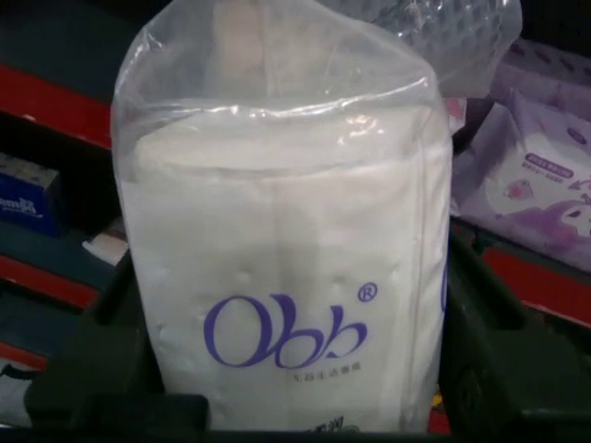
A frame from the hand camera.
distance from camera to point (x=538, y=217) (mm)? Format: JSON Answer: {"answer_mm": 373}
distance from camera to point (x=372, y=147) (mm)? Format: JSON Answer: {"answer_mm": 69}
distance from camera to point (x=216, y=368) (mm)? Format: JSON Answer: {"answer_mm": 77}
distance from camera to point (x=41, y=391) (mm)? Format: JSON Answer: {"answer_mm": 66}
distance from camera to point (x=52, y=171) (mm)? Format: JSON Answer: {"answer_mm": 612}
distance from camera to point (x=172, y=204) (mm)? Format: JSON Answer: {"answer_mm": 66}
